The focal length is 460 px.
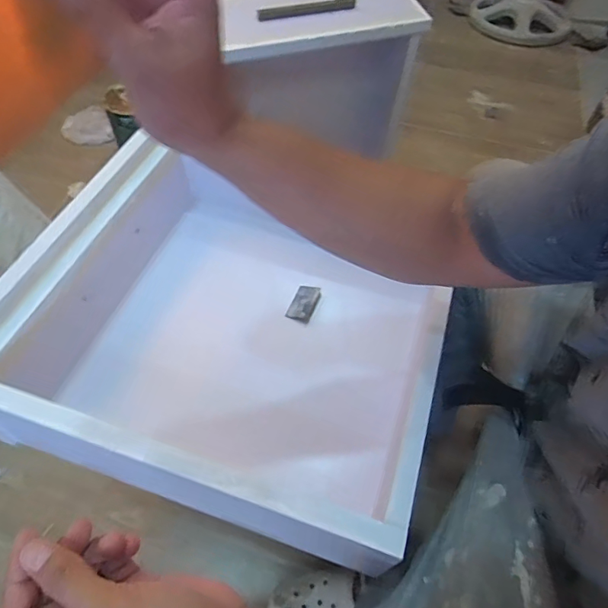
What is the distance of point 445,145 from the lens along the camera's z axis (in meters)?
1.446

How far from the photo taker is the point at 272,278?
690mm

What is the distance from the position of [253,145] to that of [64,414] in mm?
308

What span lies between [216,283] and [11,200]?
0.638 meters

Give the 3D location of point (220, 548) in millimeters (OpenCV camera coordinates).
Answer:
(-139, 407, 763)

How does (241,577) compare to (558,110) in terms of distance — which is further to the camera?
(558,110)

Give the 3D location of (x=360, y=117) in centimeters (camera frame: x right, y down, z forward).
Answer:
(14.8, -48.6, 119.5)

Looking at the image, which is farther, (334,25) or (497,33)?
(497,33)

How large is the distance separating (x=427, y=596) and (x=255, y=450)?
24.4 cm

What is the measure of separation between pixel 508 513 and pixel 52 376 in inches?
20.56

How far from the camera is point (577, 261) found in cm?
31.6

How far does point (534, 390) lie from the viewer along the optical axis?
48.8 cm

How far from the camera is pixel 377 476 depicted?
53.1cm

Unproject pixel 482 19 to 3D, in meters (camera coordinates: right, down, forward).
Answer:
(0.767, -1.221, 1.964)

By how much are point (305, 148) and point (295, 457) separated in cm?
36.6

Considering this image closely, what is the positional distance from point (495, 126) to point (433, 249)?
4.571 feet

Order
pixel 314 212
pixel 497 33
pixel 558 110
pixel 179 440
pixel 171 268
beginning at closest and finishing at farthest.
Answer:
pixel 314 212 < pixel 179 440 < pixel 171 268 < pixel 558 110 < pixel 497 33

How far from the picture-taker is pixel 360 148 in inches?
50.83

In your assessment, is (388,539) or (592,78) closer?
(388,539)

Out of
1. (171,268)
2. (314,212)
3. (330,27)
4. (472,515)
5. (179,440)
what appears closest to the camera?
(314,212)

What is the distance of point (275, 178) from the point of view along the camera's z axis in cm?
33.4

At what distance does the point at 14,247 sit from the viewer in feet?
3.222

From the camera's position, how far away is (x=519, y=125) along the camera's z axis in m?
1.542
